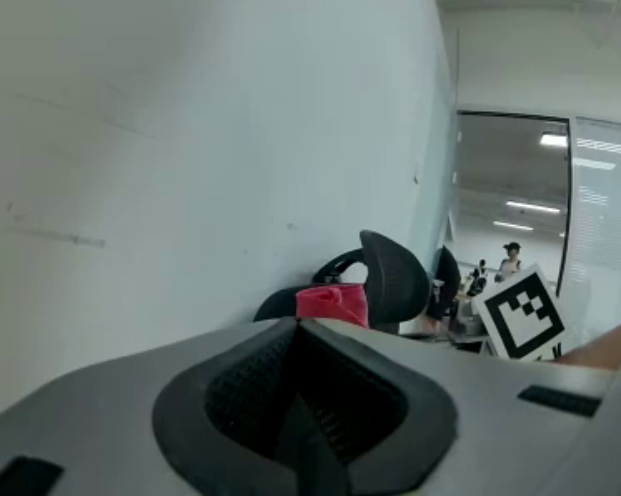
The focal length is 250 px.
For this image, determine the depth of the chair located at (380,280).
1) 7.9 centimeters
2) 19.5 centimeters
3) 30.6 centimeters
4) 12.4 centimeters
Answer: 3) 30.6 centimeters
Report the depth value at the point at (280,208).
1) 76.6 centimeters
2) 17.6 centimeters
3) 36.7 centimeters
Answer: 3) 36.7 centimeters
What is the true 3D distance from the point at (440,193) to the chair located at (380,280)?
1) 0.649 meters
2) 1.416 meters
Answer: 2) 1.416 meters
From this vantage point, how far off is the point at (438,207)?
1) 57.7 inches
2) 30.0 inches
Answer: 1) 57.7 inches
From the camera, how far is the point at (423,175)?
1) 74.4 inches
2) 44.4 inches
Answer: 2) 44.4 inches
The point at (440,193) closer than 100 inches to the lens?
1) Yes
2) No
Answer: 1) Yes
